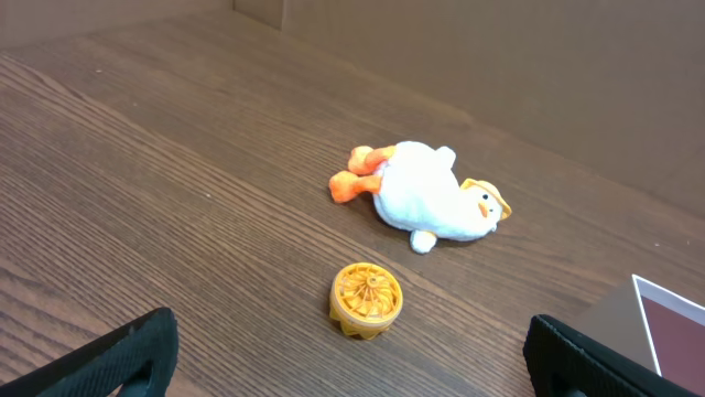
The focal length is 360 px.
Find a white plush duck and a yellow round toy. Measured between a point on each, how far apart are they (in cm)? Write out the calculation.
White plush duck: pixel (430, 207), depth ≈ 30.9 cm
Yellow round toy: pixel (366, 291), depth ≈ 25.0 cm
Gap across the image ≈ 8.1 cm
Depth gap = 30.9 - 25.0 = 5.9 cm
Straight-line distance = √(gap across the image² + depth gap²) = √(8.1² + 5.9²) = 10.0 cm
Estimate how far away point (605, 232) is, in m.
0.432
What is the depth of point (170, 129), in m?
0.370
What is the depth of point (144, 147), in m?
0.341
